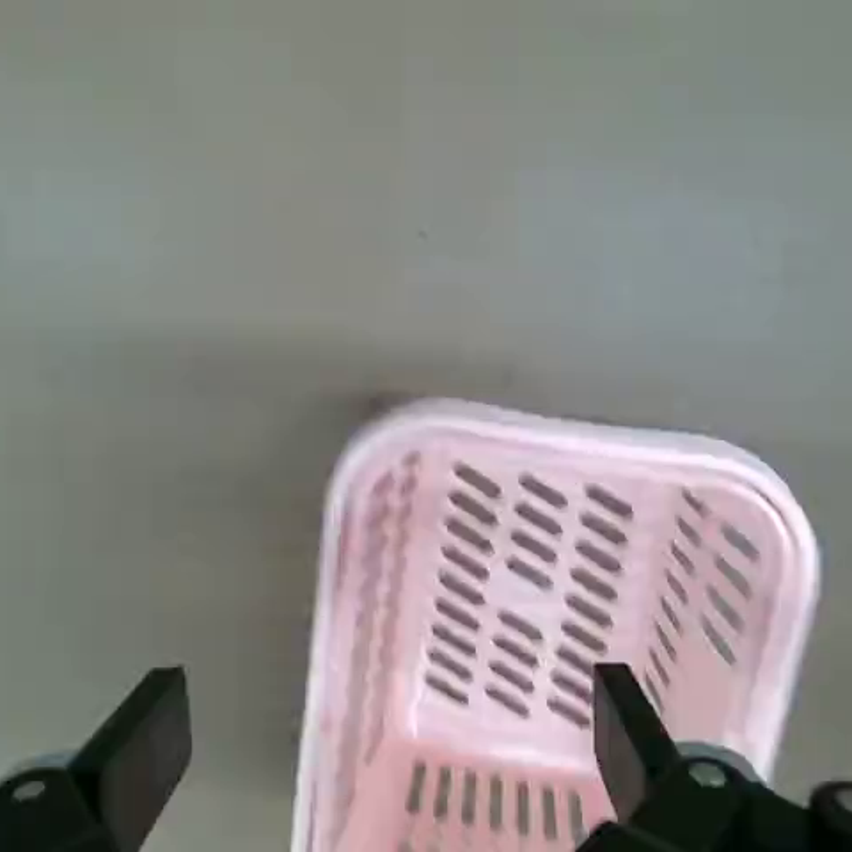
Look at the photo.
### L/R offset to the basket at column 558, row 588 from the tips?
right by 86 mm

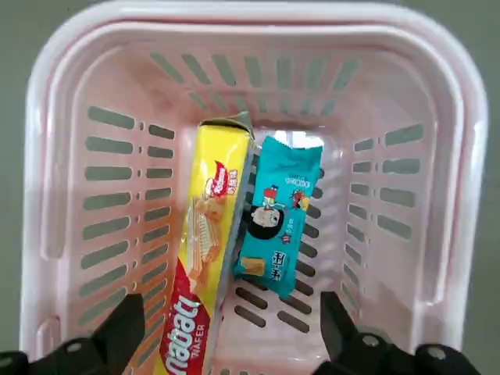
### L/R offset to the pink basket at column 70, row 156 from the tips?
left by 83 mm

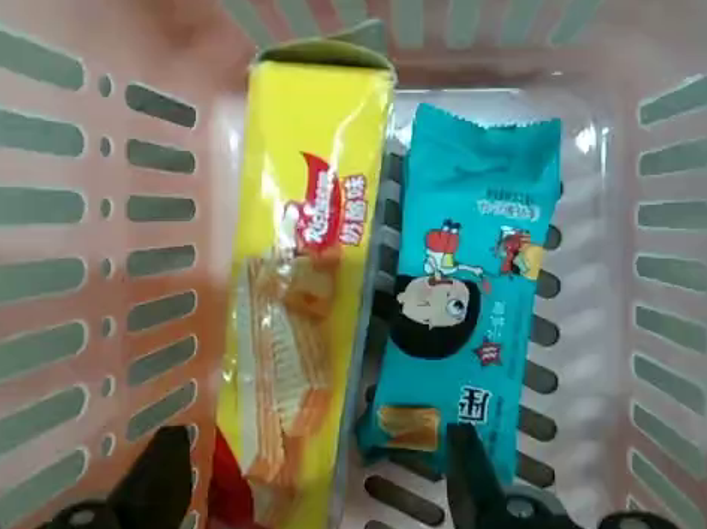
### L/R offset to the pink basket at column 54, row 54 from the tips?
left by 62 mm

